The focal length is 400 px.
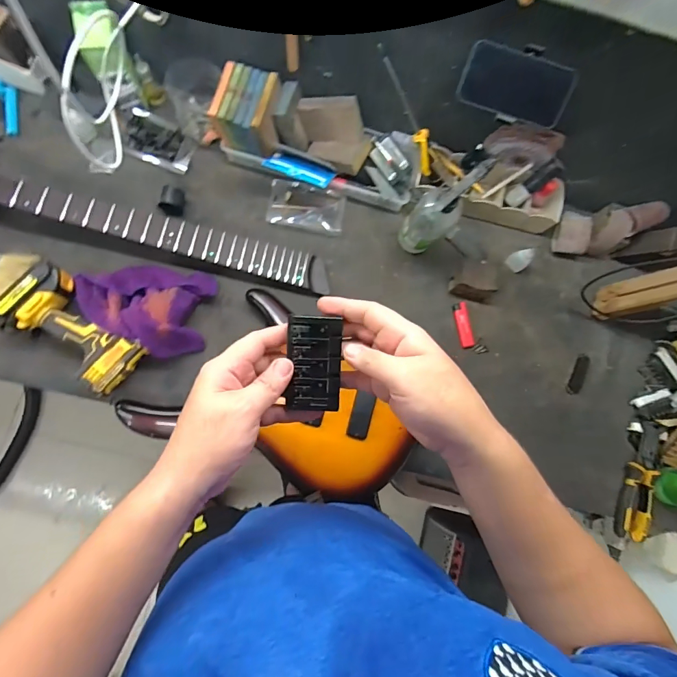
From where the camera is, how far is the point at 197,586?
0.334 metres

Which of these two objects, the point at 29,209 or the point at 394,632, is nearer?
the point at 394,632

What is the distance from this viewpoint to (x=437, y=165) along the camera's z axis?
0.688 m

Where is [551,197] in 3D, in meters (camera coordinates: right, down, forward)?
(0.397, -0.262, 0.735)

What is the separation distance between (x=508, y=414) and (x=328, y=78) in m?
0.661

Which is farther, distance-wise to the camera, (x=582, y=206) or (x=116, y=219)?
(x=582, y=206)

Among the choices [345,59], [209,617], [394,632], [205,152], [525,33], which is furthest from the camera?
[205,152]

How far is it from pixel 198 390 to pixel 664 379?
84.5cm

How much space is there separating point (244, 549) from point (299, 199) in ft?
1.967

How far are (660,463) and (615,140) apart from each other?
572 millimetres

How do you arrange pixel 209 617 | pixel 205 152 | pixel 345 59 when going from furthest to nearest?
pixel 205 152, pixel 345 59, pixel 209 617

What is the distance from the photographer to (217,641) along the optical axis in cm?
25.8

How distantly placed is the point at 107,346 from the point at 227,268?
0.737 feet

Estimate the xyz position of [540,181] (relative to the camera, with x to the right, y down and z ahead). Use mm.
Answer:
(365, -283, 713)

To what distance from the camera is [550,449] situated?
71.8cm

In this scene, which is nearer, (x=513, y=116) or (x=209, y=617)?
(x=209, y=617)

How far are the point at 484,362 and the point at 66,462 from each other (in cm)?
141.8

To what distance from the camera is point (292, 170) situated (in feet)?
2.132

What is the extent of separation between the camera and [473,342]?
2.391 ft

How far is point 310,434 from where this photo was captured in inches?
24.87

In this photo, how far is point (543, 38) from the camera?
51.3 cm

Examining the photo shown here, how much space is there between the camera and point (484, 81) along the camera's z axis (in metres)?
0.548

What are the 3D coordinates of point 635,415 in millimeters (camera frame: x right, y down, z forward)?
(551, 143, 734)
